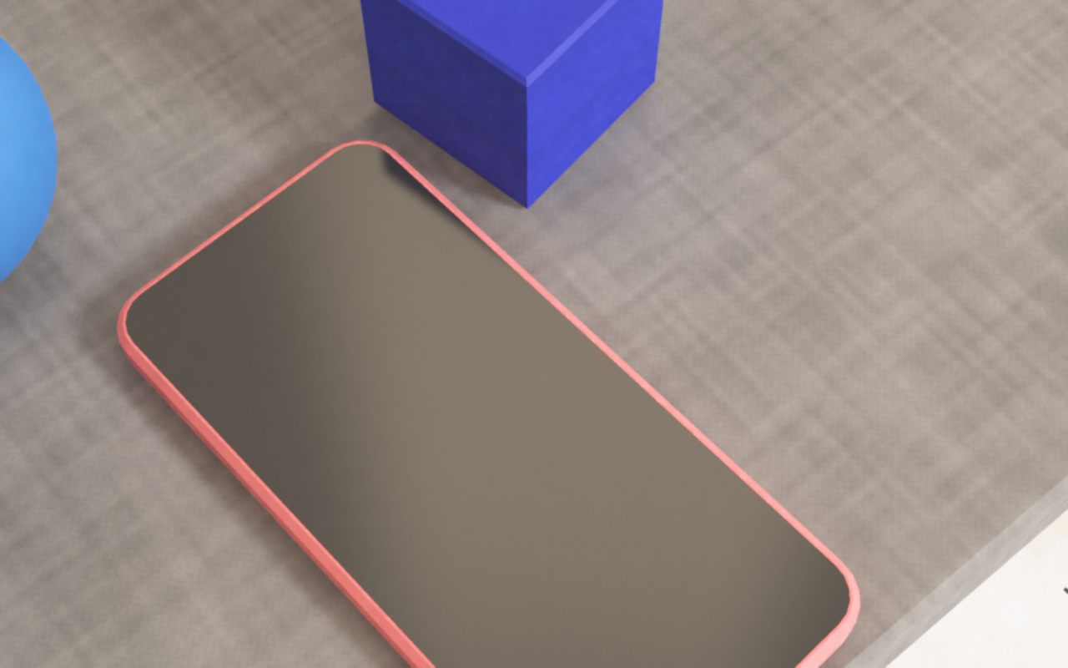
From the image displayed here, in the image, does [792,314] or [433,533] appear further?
[792,314]

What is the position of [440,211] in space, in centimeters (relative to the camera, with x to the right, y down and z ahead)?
(-1.9, -2.5, 33.6)

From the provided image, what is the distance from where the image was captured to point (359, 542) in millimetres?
301

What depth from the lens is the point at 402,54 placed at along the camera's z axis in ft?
1.094

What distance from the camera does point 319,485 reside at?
1.007ft

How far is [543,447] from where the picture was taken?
1.019 feet

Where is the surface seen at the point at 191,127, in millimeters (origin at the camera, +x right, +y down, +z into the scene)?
(-75, -45, 357)

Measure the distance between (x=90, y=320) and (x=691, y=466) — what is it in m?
0.125

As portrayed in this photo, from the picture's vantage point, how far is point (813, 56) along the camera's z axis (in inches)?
14.42

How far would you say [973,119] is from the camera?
358mm

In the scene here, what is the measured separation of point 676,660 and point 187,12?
0.610 feet

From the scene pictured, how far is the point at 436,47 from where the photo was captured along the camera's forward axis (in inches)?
12.66

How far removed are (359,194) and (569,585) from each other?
95mm

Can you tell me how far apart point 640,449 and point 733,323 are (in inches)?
1.53

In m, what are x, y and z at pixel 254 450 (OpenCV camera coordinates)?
(-0.053, 0.022, 0.310)

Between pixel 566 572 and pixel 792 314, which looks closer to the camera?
pixel 566 572

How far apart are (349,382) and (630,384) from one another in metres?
0.054

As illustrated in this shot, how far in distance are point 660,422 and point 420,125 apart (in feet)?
0.286

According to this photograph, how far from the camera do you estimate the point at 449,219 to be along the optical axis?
1.101ft

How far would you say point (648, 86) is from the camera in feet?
1.182
